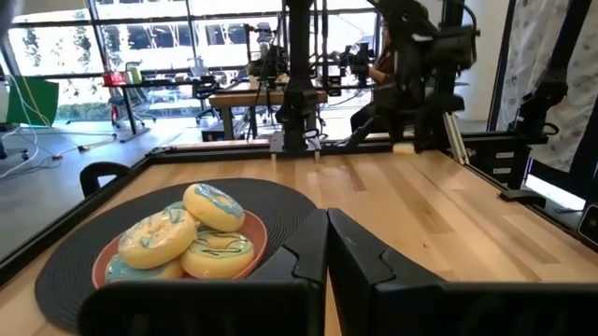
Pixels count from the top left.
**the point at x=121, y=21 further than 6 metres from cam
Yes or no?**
No

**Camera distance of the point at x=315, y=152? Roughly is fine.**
0.75 metres

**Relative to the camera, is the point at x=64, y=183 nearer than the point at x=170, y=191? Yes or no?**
No

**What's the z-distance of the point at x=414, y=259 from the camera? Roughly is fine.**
0.38 metres

